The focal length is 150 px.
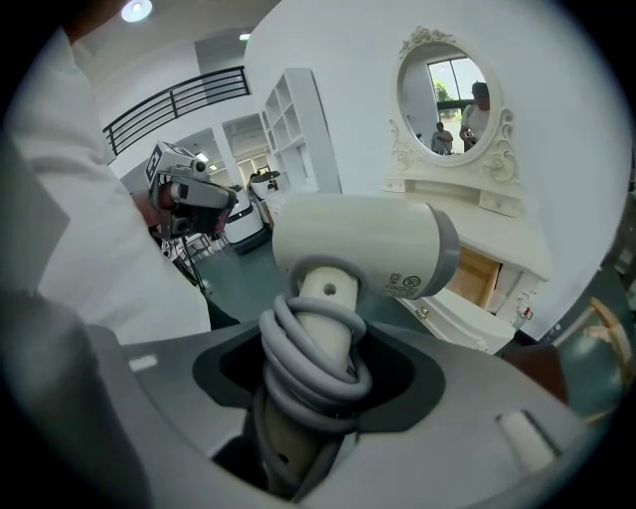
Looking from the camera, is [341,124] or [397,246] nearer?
[397,246]

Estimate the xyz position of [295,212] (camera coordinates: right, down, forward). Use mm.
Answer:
(-15, -24, 92)

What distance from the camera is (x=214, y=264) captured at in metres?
2.361

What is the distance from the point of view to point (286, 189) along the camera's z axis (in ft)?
6.458

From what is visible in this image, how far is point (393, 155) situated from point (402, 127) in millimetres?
177

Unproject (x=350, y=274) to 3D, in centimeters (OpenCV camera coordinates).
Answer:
(1.8, 1.4, 8.5)

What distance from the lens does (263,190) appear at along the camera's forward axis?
2.244m

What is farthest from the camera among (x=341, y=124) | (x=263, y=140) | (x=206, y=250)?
(x=263, y=140)

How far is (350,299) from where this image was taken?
77 millimetres

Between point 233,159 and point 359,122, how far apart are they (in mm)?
2629

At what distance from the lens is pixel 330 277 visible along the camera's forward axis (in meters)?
0.080

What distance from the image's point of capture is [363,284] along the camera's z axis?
0.087 meters

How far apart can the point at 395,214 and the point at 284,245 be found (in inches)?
2.70

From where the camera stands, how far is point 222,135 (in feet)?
6.981

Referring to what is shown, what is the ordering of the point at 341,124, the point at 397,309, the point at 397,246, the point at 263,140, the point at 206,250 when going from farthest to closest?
the point at 263,140 > the point at 206,250 > the point at 341,124 > the point at 397,309 > the point at 397,246

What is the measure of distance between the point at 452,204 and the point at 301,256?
0.744 metres

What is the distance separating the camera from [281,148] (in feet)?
5.149

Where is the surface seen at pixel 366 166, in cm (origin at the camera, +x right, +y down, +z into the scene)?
(36.3, -64.6, 103.1)

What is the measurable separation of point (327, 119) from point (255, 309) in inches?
74.37

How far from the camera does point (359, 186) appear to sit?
120.7 cm

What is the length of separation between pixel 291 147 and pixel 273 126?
330 millimetres

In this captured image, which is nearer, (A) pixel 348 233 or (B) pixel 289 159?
(A) pixel 348 233

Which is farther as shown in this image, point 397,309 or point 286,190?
point 286,190
